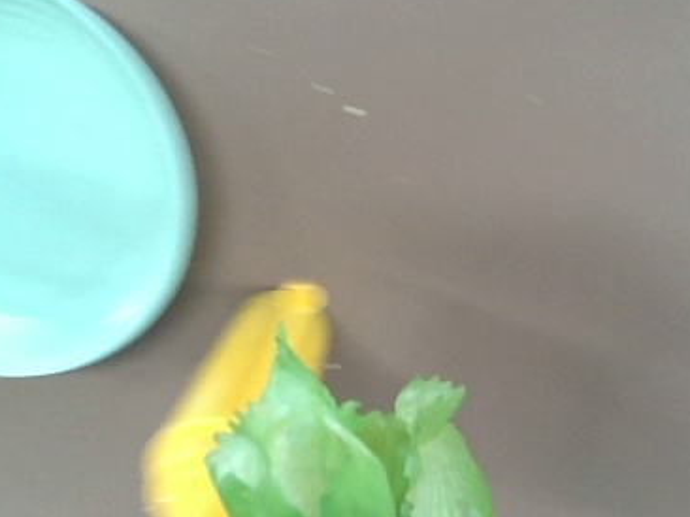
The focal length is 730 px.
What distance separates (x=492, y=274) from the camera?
37.1cm

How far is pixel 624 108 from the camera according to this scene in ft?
1.119

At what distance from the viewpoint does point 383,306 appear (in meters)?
0.382

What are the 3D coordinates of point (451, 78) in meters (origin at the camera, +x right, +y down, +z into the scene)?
(0.051, -0.085, 0.345)

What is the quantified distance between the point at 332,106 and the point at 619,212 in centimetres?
15.1

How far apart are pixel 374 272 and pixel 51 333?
16.9 cm

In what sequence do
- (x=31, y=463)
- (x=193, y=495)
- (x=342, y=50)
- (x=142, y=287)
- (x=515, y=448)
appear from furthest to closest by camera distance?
(x=31, y=463), (x=515, y=448), (x=142, y=287), (x=342, y=50), (x=193, y=495)

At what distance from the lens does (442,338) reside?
384 millimetres

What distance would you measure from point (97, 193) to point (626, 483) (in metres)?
0.327

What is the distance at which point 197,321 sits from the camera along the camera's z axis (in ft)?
1.296

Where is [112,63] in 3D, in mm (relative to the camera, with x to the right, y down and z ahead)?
(-105, -88, 344)

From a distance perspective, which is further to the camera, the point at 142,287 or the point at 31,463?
the point at 31,463

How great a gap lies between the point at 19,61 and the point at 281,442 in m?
0.290

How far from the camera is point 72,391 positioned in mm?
415

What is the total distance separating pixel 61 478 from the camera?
1.423 feet

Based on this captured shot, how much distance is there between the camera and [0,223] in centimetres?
38.3

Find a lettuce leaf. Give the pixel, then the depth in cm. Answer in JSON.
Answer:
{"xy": [345, 499], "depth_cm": 13.3}

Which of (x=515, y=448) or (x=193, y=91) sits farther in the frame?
(x=515, y=448)
